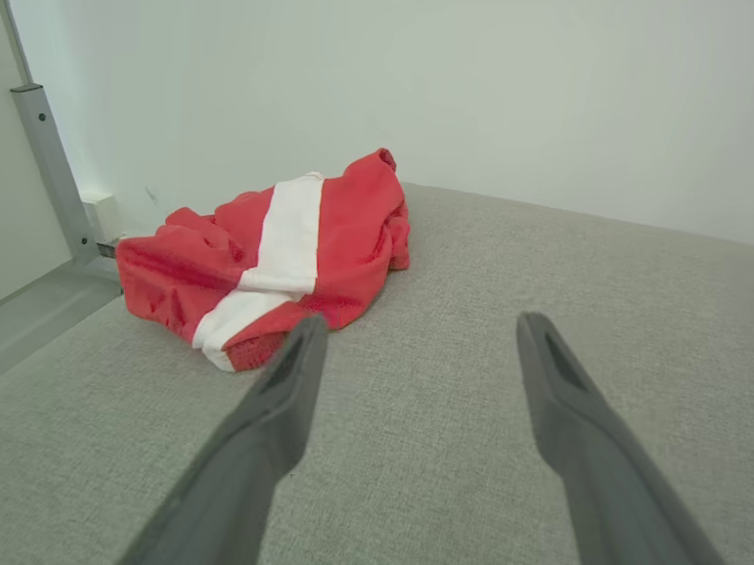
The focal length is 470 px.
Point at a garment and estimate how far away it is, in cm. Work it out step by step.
Location: (278, 245)
Endpoints: (132, 314), (409, 230)
Apparent span = √((409 − 132)² + (314 − 230)²) = 289 px
Actual span ≈ 18.7 cm
Depth = focal length × actual span / apparent span = 470 × 18.7 / 289 = 30.4 cm
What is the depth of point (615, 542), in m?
0.064
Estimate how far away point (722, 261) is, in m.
0.381
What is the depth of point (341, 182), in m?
0.367
